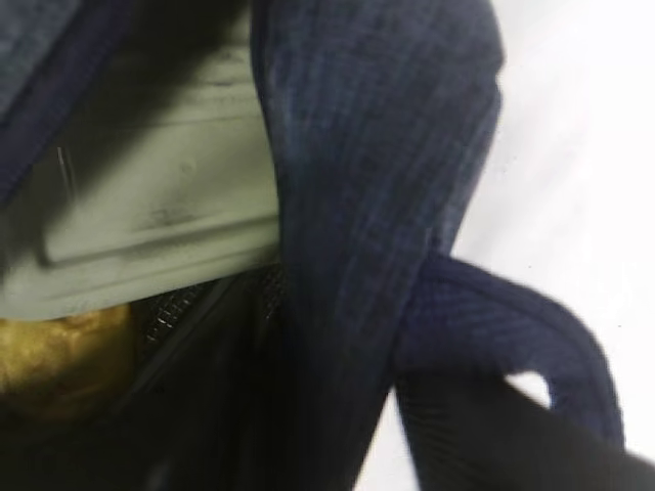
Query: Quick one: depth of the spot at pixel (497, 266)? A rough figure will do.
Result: It's 28cm away.
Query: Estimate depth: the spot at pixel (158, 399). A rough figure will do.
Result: About 8cm from the camera.
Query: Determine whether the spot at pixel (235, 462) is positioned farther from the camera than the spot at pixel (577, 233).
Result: No.
